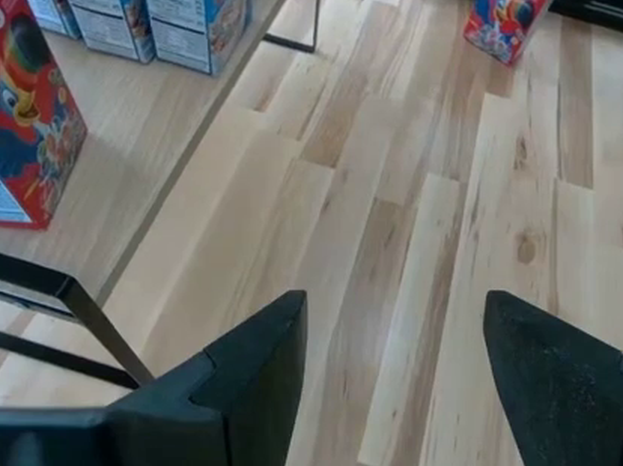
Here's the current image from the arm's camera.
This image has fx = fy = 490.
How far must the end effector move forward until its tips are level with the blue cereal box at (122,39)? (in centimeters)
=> 22.9
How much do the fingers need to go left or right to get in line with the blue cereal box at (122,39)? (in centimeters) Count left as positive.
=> 15.9
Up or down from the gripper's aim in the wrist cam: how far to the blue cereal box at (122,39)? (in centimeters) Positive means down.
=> -6.4
